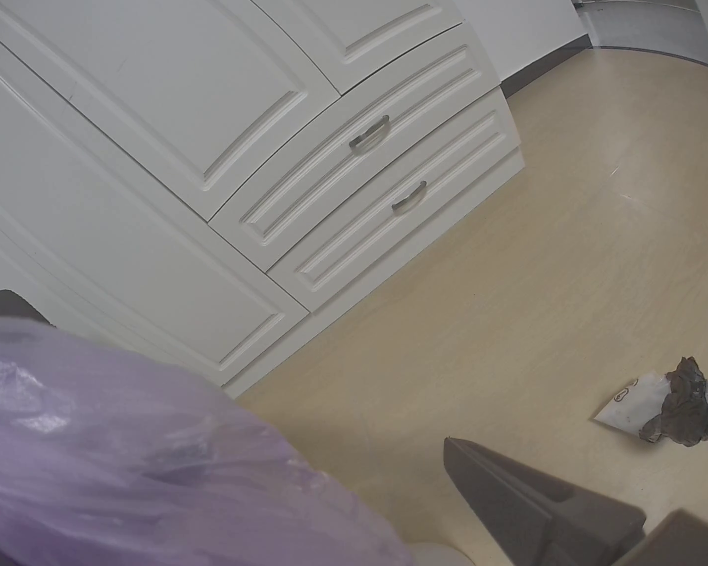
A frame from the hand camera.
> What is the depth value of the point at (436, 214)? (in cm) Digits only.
69.3
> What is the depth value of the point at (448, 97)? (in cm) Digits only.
53.4
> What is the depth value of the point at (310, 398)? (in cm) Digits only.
61.7
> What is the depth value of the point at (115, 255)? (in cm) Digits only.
46.0
